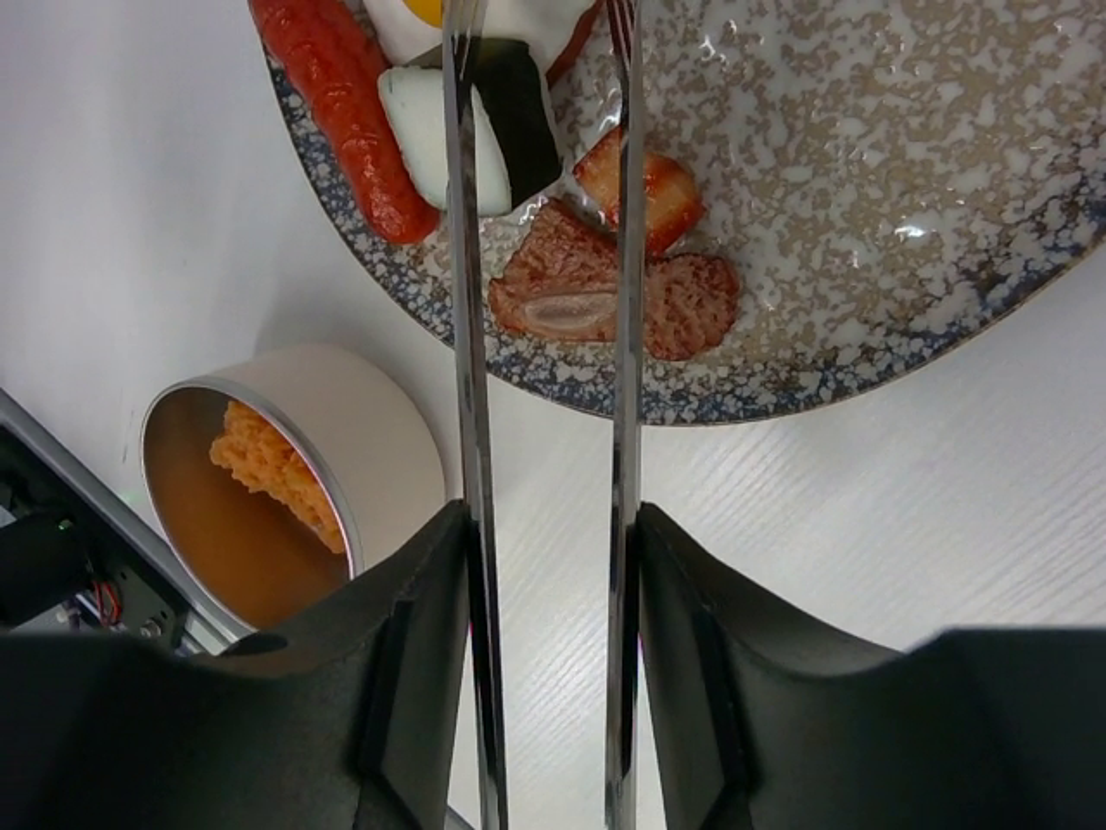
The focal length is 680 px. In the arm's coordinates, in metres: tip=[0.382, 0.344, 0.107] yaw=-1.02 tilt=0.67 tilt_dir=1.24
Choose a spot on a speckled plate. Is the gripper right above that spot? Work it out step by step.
Speckled plate: at (896, 156)
Spot straight below the gripper: (659, 409)
Offset right in the picture ~ 0.055 m
Offset up in the picture ~ 0.073 m
Picture right, in the arm's axes = (cos(yaw), sin(yaw)) = (cos(-1.02), sin(-1.02)) = (0.523, -0.852)
Picture up, in the arm's axes = (-sin(yaw), cos(yaw)) = (0.852, 0.523)
Move = offset right * picture right + offset up * picture up = 0.055 * (0.523, -0.852) + 0.073 * (0.852, 0.523) = (0.091, -0.009) m
Target = tip + move = (0.382, 0.344) + (0.091, -0.009) = (0.473, 0.335) m
Distance to move = sqrt(0.091**2 + (-0.009)**2) = 0.091 m
Lined up (within 0.02 m)? 0.091 >= 0.02, so no
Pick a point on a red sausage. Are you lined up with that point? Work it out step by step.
Red sausage: at (332, 61)
Spot straight below the gripper: (659, 409)
Offset right in the picture ~ -0.103 m
Offset up in the picture ~ 0.101 m
Picture right, in the arm's axes = (cos(yaw), sin(yaw)) = (cos(-1.02), sin(-1.02)) = (0.523, -0.852)
Picture up, in the arm's axes = (-sin(yaw), cos(yaw)) = (0.852, 0.523)
Move = offset right * picture right + offset up * picture up = -0.103 * (0.523, -0.852) + 0.101 * (0.852, 0.523) = (0.032, 0.141) m
Target = tip + move = (0.382, 0.344) + (0.032, 0.141) = (0.414, 0.485) m
Distance to move = sqrt(0.032**2 + 0.141**2) = 0.145 m
Lined up (within 0.02 m)? 0.145 >= 0.02, so no
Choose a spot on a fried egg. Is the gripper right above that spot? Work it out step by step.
Fried egg: at (408, 25)
Spot straight below the gripper: (659, 409)
Offset right in the picture ~ -0.085 m
Offset up in the picture ~ 0.111 m
Picture right, in the arm's axes = (cos(yaw), sin(yaw)) = (cos(-1.02), sin(-1.02)) = (0.523, -0.852)
Picture up, in the arm's axes = (-sin(yaw), cos(yaw)) = (0.852, 0.523)
Move = offset right * picture right + offset up * picture up = -0.085 * (0.523, -0.852) + 0.111 * (0.852, 0.523) = (0.050, 0.130) m
Target = tip + move = (0.382, 0.344) + (0.050, 0.130) = (0.432, 0.474) m
Distance to move = sqrt(0.050**2 + 0.130**2) = 0.139 m
Lined up (within 0.02 m)? 0.139 >= 0.02, so no
